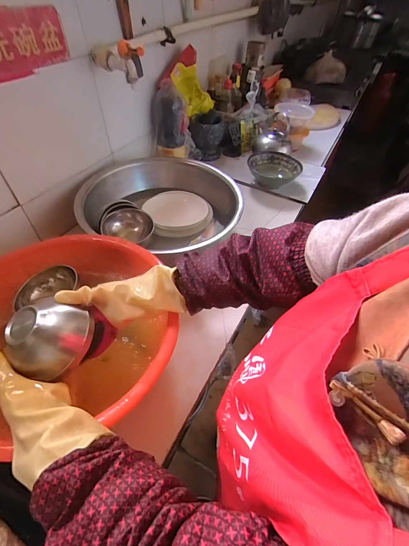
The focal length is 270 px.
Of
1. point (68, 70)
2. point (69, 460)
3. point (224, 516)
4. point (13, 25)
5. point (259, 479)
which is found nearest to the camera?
point (224, 516)

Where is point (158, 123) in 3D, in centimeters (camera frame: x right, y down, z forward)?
(-15.3, -50.2, 90.0)

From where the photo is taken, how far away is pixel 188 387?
1.795 ft

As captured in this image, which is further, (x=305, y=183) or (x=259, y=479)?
(x=305, y=183)

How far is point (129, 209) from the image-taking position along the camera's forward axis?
0.726m

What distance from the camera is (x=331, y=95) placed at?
1319mm

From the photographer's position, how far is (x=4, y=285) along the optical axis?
0.557 metres

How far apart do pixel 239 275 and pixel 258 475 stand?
25.0cm

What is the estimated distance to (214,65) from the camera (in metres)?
1.076

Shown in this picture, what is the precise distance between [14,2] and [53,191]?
0.358m

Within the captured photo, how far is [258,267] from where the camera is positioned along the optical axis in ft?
1.285

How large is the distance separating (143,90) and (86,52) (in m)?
0.191

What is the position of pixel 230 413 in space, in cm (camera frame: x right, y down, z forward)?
(3.1, 16.6, 31.8)

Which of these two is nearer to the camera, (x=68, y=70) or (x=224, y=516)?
(x=224, y=516)

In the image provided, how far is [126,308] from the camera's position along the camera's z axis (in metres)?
0.458

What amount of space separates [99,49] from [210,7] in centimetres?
50.6

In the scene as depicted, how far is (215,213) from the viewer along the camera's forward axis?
2.915 ft

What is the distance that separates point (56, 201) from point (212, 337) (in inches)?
21.80

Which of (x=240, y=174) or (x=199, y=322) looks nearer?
(x=199, y=322)

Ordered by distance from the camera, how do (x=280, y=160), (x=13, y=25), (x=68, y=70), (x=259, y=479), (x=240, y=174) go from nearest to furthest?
(x=259, y=479)
(x=13, y=25)
(x=68, y=70)
(x=280, y=160)
(x=240, y=174)

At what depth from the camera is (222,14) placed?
37.11 inches

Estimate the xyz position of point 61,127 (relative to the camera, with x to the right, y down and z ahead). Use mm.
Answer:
(-359, -363, 671)

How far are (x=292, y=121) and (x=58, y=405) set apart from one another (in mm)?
1151
